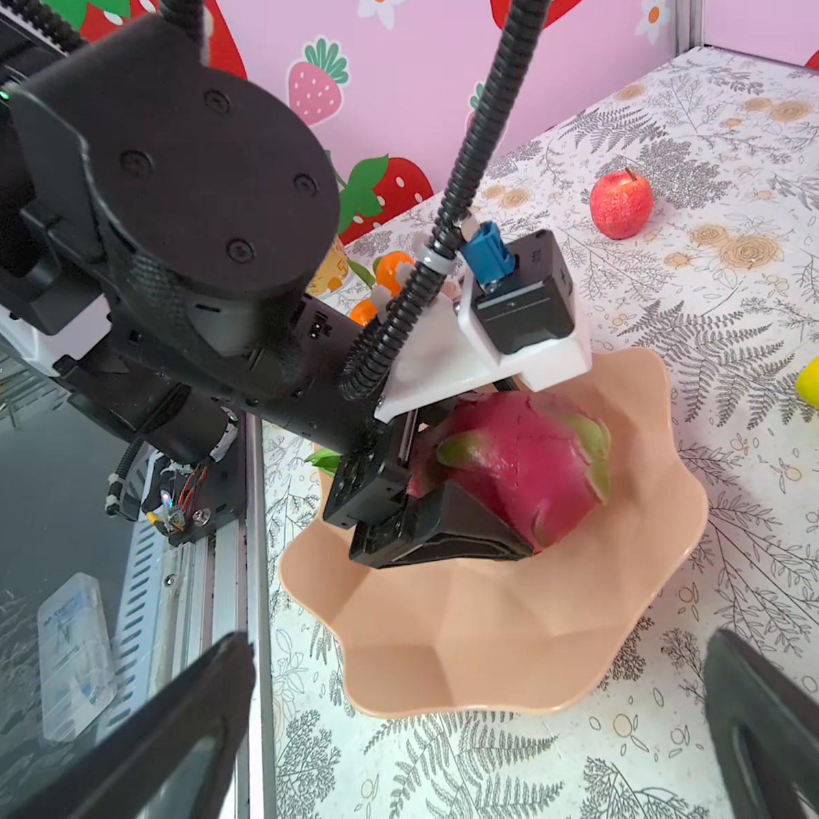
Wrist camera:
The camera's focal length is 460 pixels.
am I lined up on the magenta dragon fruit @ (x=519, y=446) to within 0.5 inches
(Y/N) N
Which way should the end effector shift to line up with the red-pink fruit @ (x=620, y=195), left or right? right
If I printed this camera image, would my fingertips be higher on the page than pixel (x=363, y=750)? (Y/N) Y
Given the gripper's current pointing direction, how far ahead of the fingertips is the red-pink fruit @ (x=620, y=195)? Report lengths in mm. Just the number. 391
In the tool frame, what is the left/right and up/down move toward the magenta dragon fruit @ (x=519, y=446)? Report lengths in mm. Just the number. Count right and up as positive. [21, -26]
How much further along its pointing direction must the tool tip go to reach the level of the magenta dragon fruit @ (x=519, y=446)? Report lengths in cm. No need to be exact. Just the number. 11
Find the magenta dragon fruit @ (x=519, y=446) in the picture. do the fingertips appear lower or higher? lower
